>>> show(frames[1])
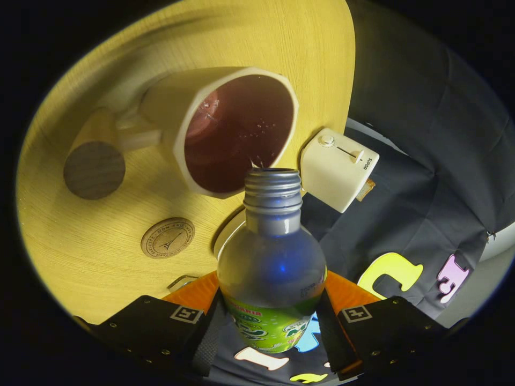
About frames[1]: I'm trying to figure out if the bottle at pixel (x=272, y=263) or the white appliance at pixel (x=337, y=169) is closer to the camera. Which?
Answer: The bottle.
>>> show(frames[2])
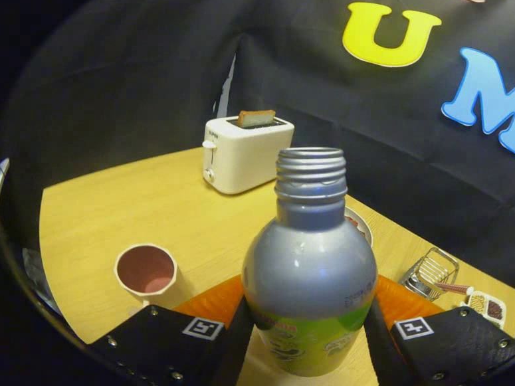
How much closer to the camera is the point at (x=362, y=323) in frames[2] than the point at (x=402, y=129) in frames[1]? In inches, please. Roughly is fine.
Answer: 20 inches.
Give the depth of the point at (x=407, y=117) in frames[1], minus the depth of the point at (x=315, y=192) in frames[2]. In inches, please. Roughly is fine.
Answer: 17 inches.
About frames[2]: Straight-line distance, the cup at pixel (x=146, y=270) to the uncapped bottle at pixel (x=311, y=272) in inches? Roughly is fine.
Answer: 12 inches.
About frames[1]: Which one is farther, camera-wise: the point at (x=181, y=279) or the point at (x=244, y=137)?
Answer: The point at (x=181, y=279).
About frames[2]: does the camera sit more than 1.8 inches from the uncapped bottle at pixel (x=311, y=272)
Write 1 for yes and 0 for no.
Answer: 1
